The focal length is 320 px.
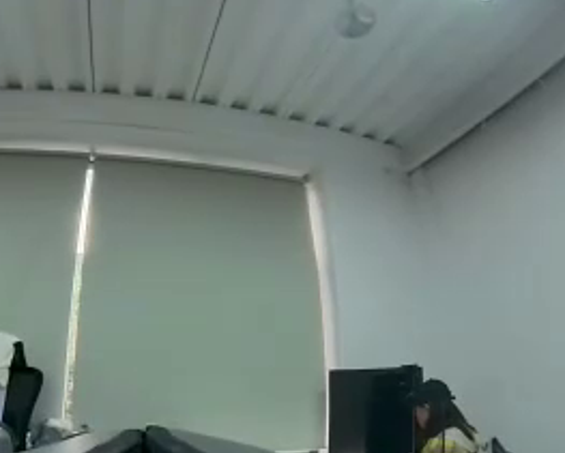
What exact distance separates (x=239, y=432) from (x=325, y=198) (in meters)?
1.897

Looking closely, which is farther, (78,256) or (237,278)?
(237,278)

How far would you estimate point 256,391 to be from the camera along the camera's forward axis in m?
2.145

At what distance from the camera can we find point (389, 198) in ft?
10.530

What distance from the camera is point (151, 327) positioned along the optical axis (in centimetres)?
195.5

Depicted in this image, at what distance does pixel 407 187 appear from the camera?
11.087ft

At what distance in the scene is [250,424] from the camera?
2.045m

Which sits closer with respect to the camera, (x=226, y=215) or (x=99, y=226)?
(x=99, y=226)

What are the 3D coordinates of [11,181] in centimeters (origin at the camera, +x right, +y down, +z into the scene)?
(-188.6, -40.0, 181.4)

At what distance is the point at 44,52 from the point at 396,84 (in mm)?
2637

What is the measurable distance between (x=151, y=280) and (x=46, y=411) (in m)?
1.121

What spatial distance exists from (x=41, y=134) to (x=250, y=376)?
91.74 inches

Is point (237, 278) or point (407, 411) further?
point (237, 278)

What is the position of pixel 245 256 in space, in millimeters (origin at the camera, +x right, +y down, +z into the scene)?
(-261, 221, 2468)

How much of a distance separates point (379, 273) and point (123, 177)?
2183 millimetres

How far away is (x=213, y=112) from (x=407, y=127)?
1.799m

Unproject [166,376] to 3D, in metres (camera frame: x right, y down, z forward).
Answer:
(-0.690, 0.976, 1.889)

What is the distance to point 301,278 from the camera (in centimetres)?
262.8

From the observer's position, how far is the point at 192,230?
7.685 feet

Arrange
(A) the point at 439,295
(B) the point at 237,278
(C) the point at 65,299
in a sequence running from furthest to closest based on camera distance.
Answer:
(A) the point at 439,295 → (B) the point at 237,278 → (C) the point at 65,299

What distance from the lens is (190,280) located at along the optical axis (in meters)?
2.200

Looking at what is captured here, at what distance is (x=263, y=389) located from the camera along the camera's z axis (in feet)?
7.132

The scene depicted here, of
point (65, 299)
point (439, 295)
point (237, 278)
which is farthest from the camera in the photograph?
point (439, 295)
